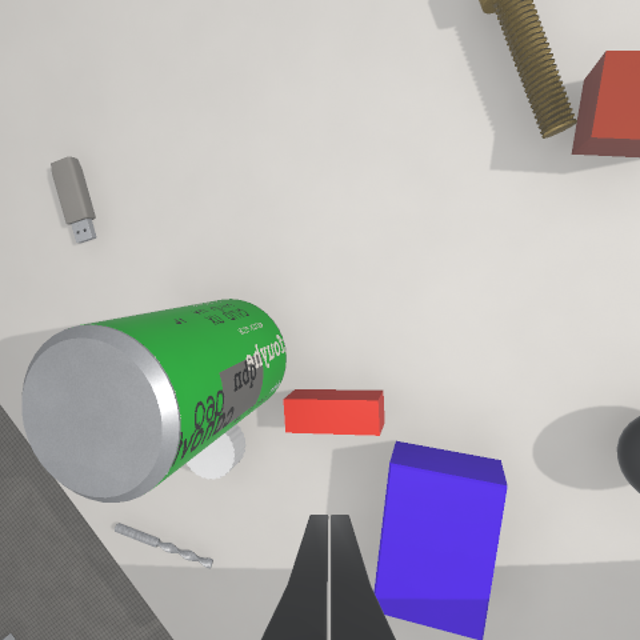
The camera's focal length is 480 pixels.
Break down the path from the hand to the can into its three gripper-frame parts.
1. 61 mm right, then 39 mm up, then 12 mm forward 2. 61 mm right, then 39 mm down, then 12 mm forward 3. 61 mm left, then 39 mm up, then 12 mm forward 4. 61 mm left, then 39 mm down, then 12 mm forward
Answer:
3
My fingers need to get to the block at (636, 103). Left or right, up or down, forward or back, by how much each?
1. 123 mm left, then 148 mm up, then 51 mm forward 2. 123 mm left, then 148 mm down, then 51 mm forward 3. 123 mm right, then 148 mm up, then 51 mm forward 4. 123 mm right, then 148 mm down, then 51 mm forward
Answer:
3
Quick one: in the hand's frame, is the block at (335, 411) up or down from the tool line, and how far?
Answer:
10 mm up
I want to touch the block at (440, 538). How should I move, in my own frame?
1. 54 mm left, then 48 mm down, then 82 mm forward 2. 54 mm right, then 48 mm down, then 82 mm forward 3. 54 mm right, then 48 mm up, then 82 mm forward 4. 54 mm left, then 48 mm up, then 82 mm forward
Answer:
2
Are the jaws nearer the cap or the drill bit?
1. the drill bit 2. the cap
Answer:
2
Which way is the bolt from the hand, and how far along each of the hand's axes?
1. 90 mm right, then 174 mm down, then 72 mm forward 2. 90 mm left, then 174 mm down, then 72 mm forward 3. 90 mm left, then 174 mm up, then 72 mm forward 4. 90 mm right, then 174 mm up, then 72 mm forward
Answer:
4
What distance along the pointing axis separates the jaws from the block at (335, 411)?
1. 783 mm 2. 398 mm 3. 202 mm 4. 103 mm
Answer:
4
